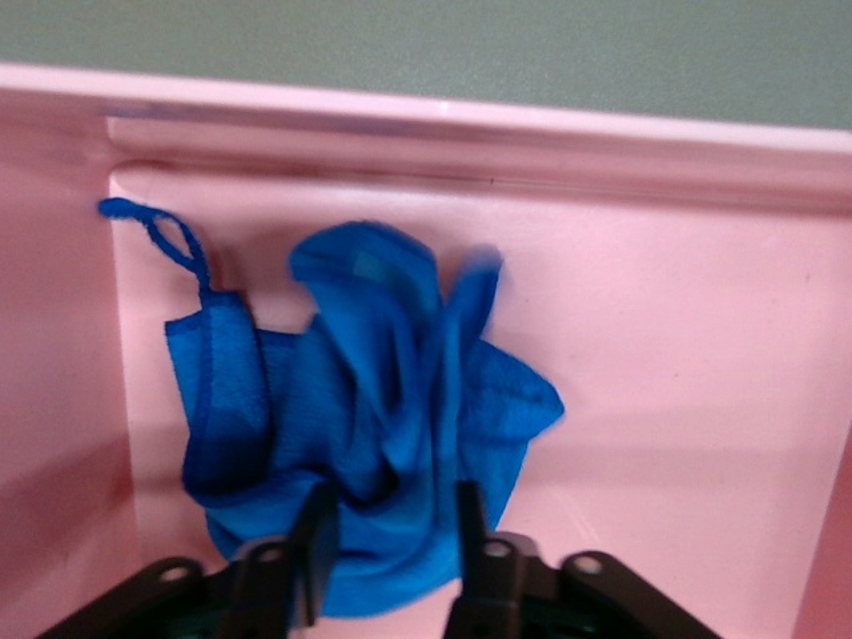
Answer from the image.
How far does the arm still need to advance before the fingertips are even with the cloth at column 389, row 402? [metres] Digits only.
0.016

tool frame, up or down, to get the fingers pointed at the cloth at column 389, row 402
up

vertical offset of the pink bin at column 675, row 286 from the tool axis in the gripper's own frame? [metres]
up by 0.069

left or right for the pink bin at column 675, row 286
right

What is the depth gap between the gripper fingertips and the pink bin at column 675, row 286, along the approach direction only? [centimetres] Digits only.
4.0

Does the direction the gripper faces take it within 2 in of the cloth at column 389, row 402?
Yes

